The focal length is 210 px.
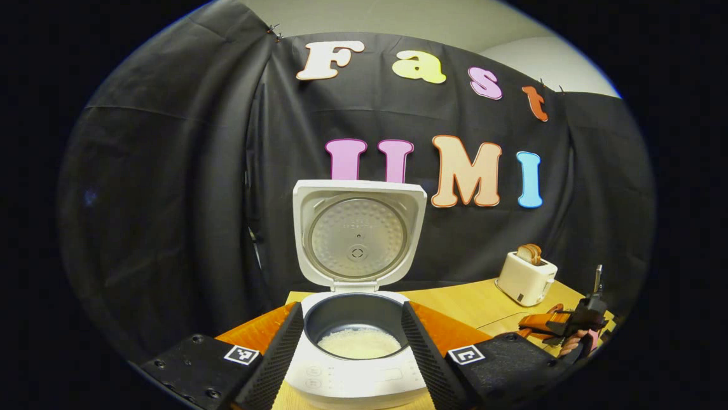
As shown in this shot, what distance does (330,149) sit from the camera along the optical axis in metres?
0.713

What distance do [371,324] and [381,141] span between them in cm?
65.1

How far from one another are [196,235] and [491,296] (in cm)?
102.6

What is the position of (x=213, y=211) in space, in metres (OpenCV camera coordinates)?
(-0.451, 0.015, 0.489)

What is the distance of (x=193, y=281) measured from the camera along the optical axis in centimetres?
39.4

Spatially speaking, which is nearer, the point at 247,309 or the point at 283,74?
the point at 247,309

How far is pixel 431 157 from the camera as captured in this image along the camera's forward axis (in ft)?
2.316

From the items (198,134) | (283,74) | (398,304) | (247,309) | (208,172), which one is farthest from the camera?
(283,74)

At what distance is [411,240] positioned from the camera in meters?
0.382

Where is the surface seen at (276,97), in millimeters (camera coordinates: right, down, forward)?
(-325, -471, 623)

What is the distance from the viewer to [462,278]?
789mm

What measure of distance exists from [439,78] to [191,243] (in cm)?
111.0

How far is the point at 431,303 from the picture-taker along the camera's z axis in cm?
59.6

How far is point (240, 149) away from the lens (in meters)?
0.561

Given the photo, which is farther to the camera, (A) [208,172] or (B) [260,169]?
(B) [260,169]

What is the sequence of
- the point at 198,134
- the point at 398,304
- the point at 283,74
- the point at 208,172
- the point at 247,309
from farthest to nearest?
1. the point at 283,74
2. the point at 247,309
3. the point at 208,172
4. the point at 198,134
5. the point at 398,304

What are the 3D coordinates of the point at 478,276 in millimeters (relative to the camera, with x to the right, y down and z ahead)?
(538, 366, 783)

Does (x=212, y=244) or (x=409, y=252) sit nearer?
(x=409, y=252)

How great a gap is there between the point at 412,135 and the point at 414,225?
0.470 meters

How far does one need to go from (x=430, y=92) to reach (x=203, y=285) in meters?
1.122

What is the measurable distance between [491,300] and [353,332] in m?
0.526

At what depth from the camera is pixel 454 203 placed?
73.3 centimetres

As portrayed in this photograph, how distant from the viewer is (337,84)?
66.5 cm
